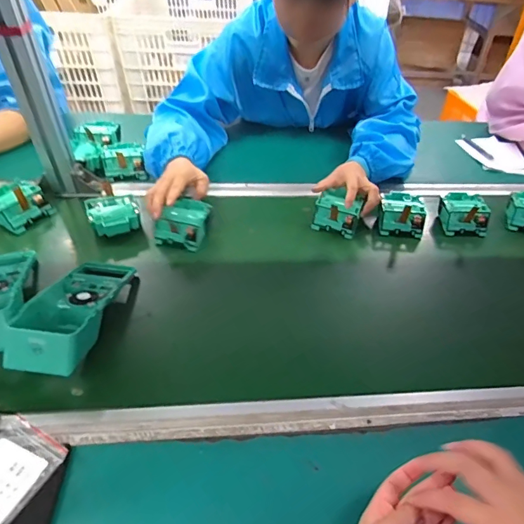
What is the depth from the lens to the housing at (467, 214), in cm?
73.5
